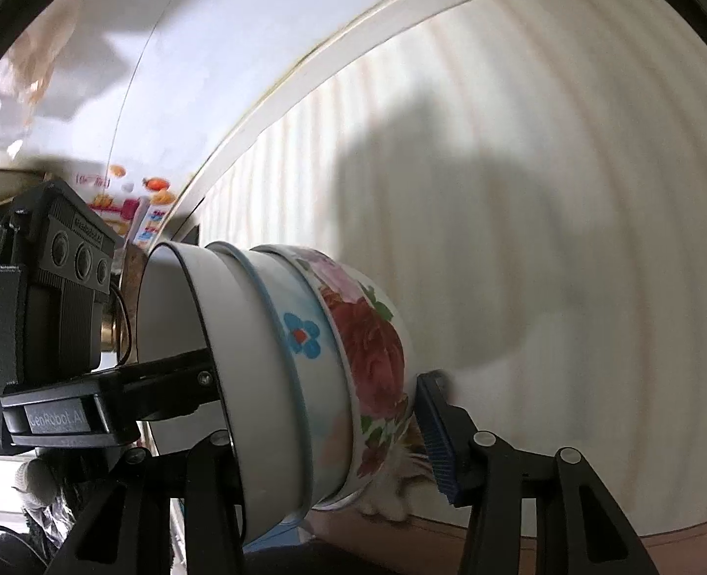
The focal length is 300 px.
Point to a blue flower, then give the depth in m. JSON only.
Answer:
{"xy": [299, 342], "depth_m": 0.076}

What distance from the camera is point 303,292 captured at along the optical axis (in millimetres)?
86

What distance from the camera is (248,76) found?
0.313m

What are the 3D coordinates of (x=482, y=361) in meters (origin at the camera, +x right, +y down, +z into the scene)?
(0.084, 0.047, 0.180)

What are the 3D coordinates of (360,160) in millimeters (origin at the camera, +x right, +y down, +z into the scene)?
(7, -120, 268)

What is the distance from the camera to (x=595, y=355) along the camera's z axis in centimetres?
13.0

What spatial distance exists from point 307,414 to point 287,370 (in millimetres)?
12

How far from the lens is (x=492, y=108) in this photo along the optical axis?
17.9cm

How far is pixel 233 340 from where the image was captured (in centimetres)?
6.8

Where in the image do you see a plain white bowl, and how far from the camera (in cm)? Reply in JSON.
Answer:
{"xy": [247, 386], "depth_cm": 6.5}

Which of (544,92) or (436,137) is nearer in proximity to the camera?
(544,92)

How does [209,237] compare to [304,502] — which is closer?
[304,502]

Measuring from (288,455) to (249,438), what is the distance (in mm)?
13

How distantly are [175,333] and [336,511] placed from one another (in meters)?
0.251

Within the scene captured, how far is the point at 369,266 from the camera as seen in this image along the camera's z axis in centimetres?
25.2

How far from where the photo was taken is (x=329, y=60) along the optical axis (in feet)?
0.950

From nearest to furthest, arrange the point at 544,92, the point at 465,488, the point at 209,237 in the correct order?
the point at 465,488
the point at 544,92
the point at 209,237

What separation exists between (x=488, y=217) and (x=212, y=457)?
0.197m

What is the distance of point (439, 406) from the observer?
0.095 meters
